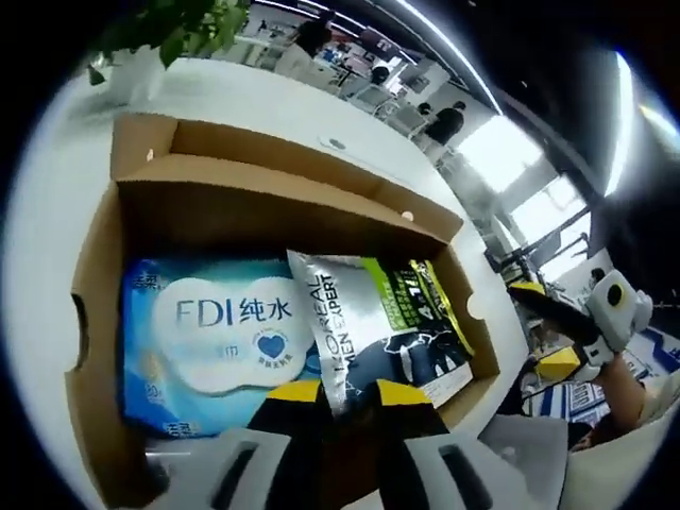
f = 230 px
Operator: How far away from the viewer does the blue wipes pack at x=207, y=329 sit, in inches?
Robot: 4.2
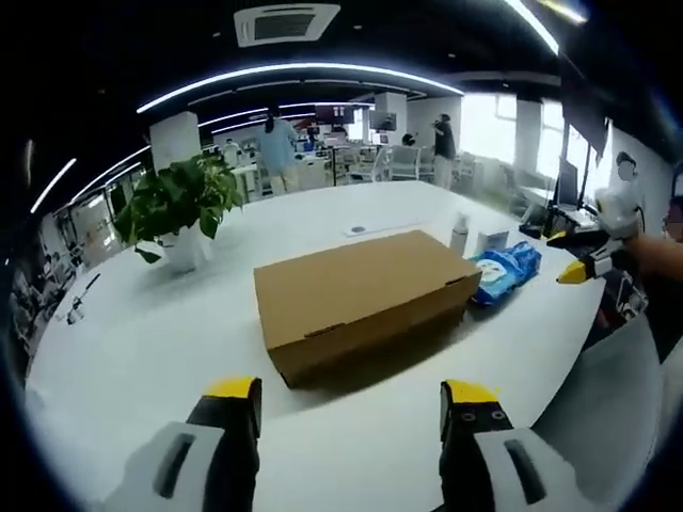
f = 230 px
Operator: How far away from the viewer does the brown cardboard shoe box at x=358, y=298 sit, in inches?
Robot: 10.0
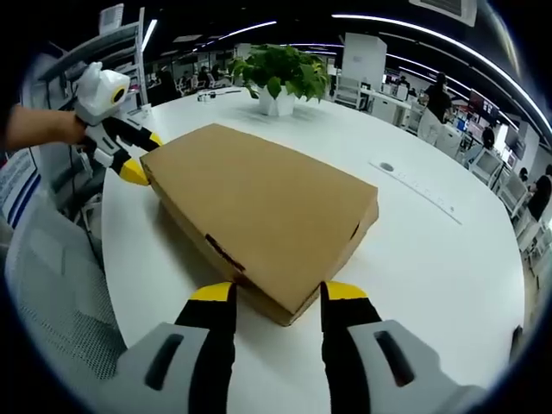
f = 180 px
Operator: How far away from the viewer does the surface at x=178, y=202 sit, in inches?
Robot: 5.8
